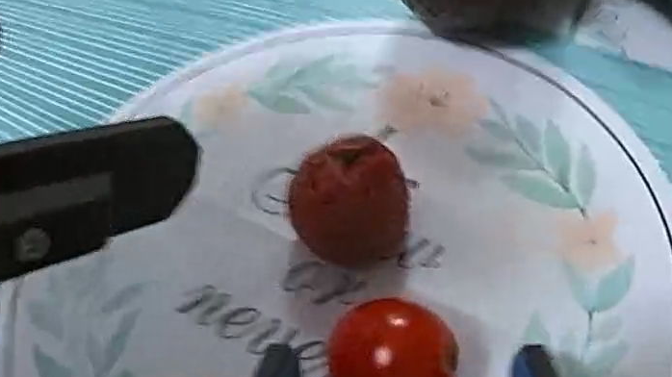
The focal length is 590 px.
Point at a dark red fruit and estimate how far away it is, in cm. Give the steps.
Position in the image: (349, 197)
Opposite edges: (348, 135), (348, 268)
Apparent span = 268 − 135 = 133 px
Actual span ≈ 3.2 cm
Depth = focal length × actual span / apparent span = 590 × 3.2 / 133 = 14.2 cm
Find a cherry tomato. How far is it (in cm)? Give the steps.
Position in the image: (393, 362)
Opposite edges: (325, 356), (456, 366)
Apparent span = √((456 − 325)² + (366 − 356)²) = 131 px
Actual span ≈ 2.7 cm
Depth = focal length × actual span / apparent span = 590 × 2.7 / 131 = 12.2 cm
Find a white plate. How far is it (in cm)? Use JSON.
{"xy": [603, 161], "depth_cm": 16.7}
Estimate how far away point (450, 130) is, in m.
0.177
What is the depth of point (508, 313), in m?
0.141
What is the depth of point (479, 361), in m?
0.135
